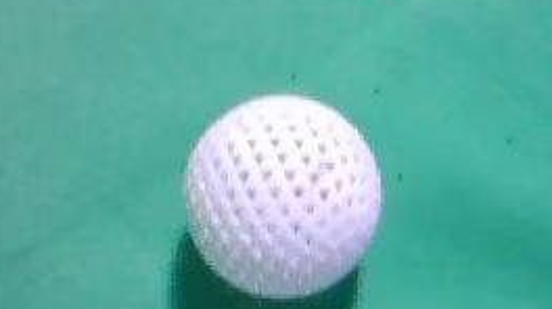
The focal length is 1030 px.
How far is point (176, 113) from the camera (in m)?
0.233
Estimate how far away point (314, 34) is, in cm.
23.5
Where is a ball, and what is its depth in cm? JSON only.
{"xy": [281, 172], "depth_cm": 19.0}
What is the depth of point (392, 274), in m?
0.229
